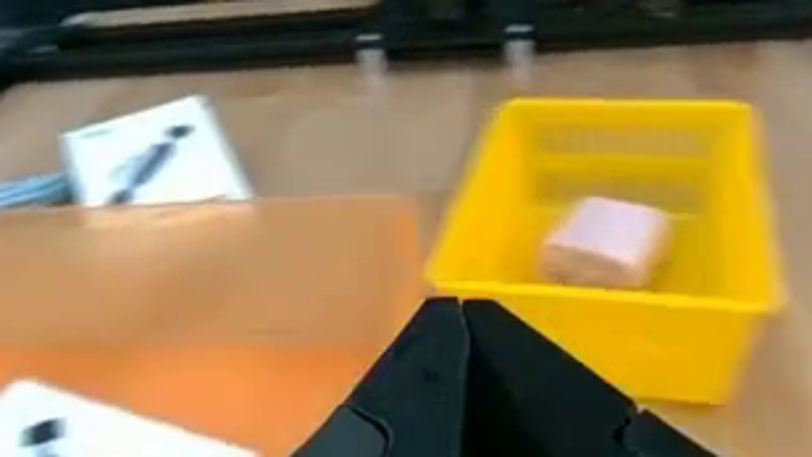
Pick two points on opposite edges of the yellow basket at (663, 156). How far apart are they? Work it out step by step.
Actual size ≈ 11.5 cm
Edges: (438, 242), (777, 255)
Size in the image = √((777 - 438)² + (255 - 242)²) = 339 px
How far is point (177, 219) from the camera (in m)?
0.350
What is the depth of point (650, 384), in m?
0.302
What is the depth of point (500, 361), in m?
0.086
